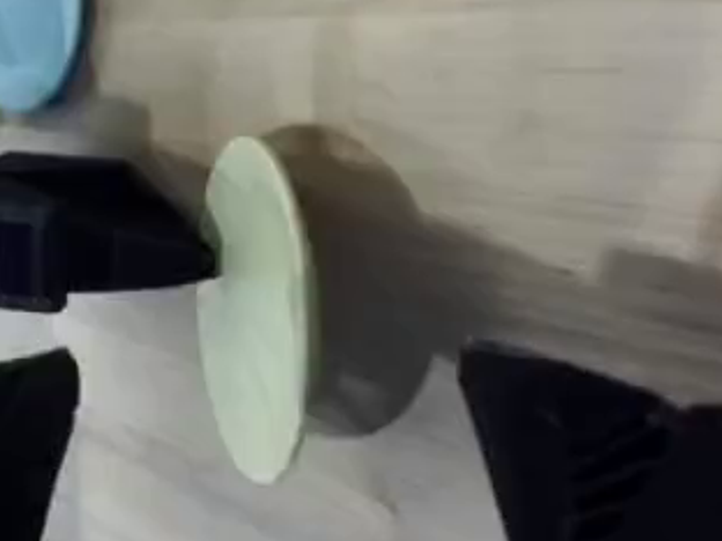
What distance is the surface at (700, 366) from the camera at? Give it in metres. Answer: 0.223m.
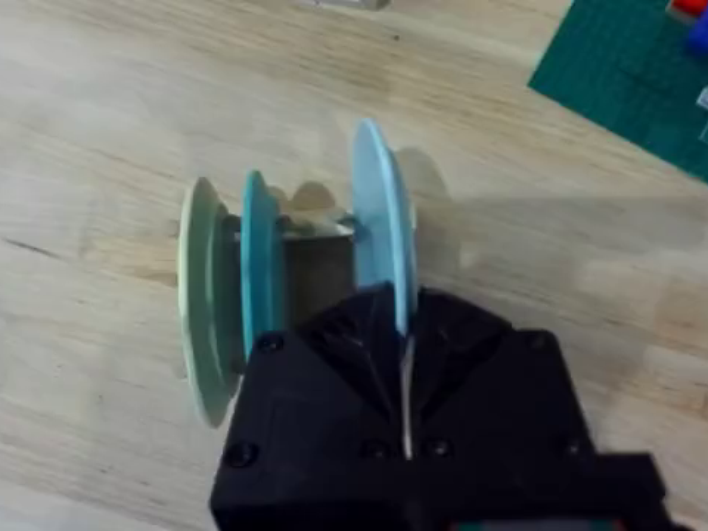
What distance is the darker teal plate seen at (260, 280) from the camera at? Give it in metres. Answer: 0.226m.
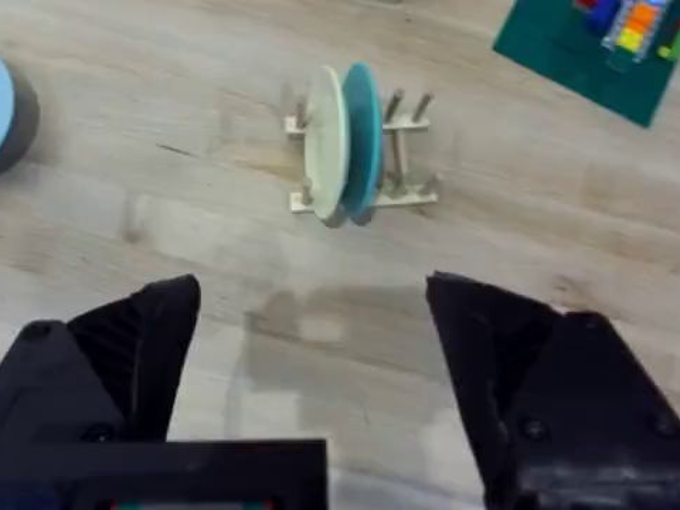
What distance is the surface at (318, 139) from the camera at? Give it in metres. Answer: 0.404m.
